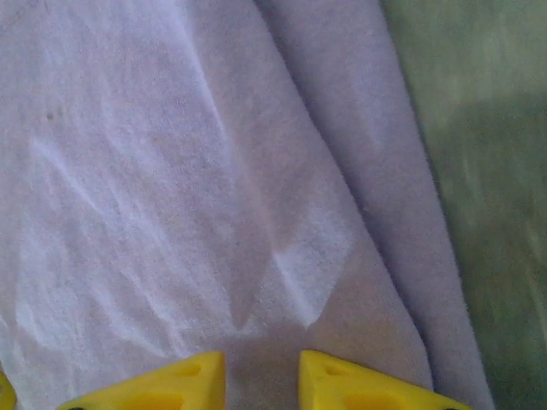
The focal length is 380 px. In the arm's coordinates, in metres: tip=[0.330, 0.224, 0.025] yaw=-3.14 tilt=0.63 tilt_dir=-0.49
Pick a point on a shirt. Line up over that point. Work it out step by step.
Shirt: pixel (144, 173)
Where the gripper would land: (275, 360)
Gap right in the image ≈ -0.044 m
Gap up in the image ≈ 0.048 m
Image right, in the arm's axes = (cos(yaw), sin(yaw)) = (cos(-3.14), sin(-3.14)) = (-1.000, -0.002)
Image up, in the arm's axes = (-sin(yaw), cos(yaw)) = (0.002, -1.000)
Move = gap right * image right + gap up * image up = -0.044 * (-1.000, -0.002) + 0.048 * (0.002, -1.000) = (0.044, -0.048) m
Target = tip + move = (0.330, 0.224) + (0.044, -0.048) = (0.374, 0.176) m
Distance to move = sqrt(0.044^2 + (-0.048)^2) = 0.065 m
Lined up before moving (within 0.02 m)? 0.065 >= 0.02, so no
